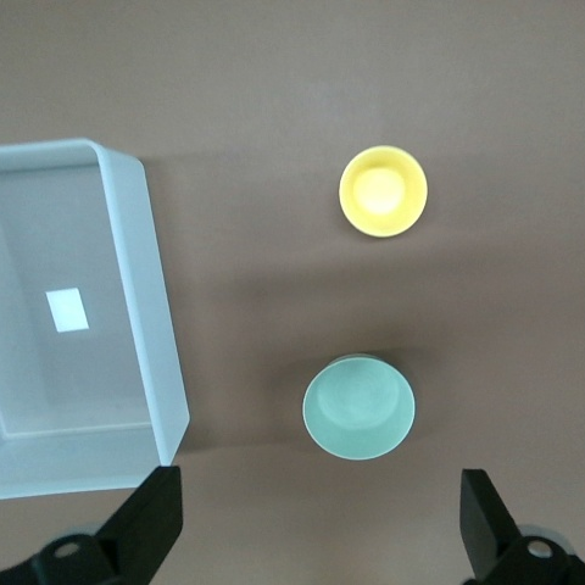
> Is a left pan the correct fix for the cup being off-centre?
no
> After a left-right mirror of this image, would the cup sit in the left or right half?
left
